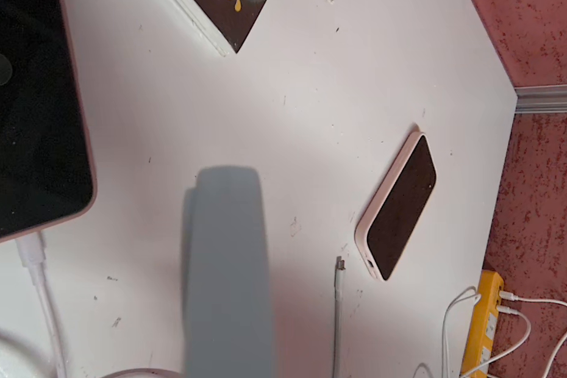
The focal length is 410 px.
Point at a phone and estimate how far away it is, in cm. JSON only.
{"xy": [387, 221], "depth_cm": 41.2}
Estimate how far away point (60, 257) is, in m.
0.212
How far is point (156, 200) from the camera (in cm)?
24.6
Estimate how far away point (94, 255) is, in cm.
22.4
